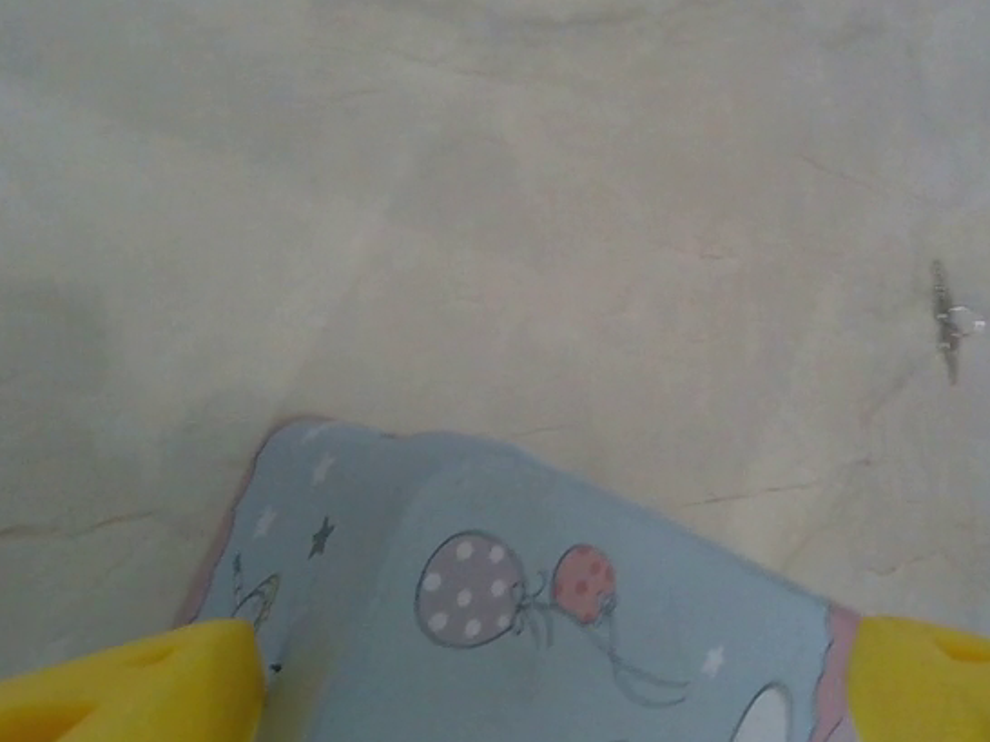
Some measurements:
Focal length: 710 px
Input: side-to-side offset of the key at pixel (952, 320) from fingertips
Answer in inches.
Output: Right 7.5 inches
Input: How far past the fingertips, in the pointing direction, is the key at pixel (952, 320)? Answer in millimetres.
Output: 245 millimetres
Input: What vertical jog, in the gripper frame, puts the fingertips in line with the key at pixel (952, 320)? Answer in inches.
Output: Down 1.8 inches
